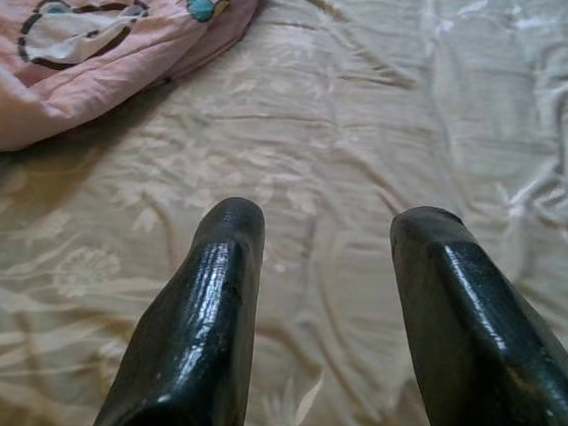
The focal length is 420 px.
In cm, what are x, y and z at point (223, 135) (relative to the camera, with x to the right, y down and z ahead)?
(-7.4, -9.5, 49.8)

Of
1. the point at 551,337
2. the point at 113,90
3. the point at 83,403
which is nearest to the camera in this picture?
the point at 551,337

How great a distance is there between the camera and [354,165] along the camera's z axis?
0.463 metres

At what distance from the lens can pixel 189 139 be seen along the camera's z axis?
49.4cm

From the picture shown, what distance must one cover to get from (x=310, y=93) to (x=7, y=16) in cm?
42.6

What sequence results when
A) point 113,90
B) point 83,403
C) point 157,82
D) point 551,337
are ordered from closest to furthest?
point 551,337, point 83,403, point 113,90, point 157,82

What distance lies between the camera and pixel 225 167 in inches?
18.40

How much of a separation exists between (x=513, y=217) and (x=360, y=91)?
0.822 ft

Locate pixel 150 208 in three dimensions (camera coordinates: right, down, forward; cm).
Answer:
(-14.1, -0.5, 43.5)

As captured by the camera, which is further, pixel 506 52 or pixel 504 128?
pixel 506 52

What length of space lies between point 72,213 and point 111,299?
0.387ft

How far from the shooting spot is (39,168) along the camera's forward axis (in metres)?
0.469

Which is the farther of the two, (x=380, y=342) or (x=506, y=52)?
(x=506, y=52)

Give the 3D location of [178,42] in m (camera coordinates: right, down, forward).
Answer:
(-0.139, -0.223, 0.528)

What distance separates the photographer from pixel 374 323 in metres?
0.352

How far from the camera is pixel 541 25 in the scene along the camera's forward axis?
0.619 m

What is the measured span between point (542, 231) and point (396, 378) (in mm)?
218

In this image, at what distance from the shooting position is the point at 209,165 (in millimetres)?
469

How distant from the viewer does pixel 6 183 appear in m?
0.457

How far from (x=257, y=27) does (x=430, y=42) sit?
26.9 centimetres

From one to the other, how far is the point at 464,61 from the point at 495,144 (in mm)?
168

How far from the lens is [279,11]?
0.658m

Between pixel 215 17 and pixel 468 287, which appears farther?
pixel 215 17
